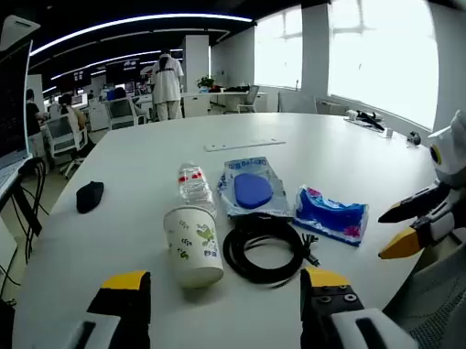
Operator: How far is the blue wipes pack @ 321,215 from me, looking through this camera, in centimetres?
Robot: 30.2 centimetres
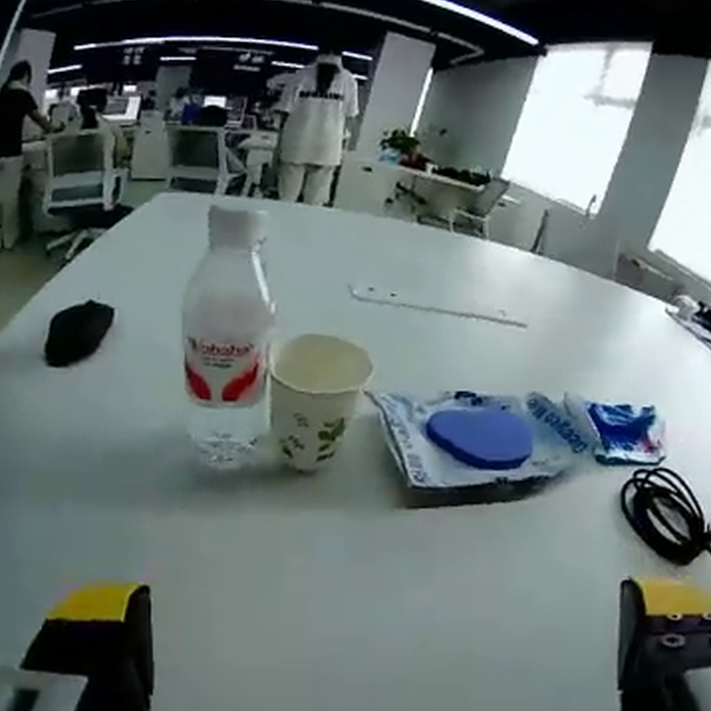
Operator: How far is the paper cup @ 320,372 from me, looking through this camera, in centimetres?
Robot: 30.0 centimetres
